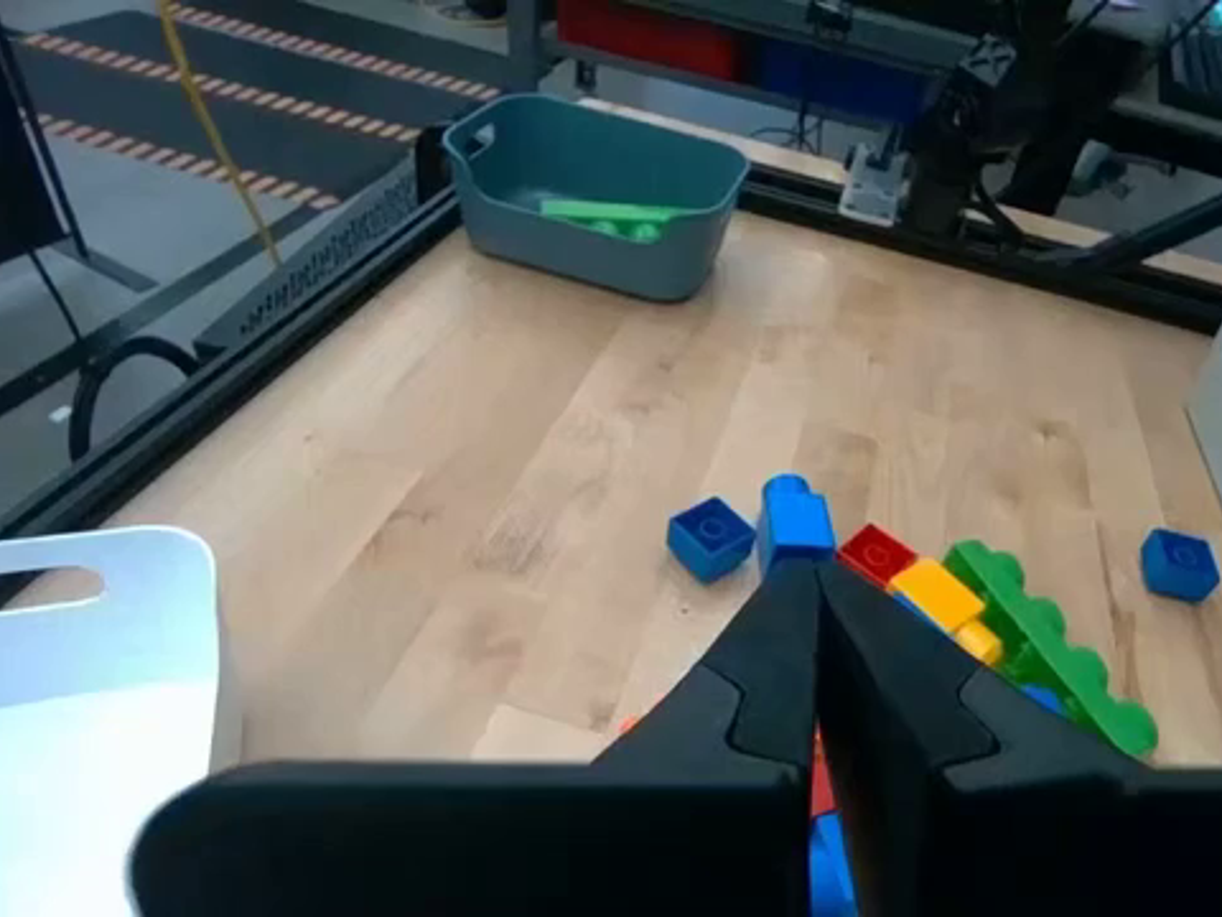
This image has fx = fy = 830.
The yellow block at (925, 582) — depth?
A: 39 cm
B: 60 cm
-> A: 39 cm
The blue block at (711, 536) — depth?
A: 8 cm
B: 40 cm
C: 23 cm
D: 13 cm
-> B: 40 cm
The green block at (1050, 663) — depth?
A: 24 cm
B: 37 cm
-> B: 37 cm
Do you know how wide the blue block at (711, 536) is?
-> 4 cm.
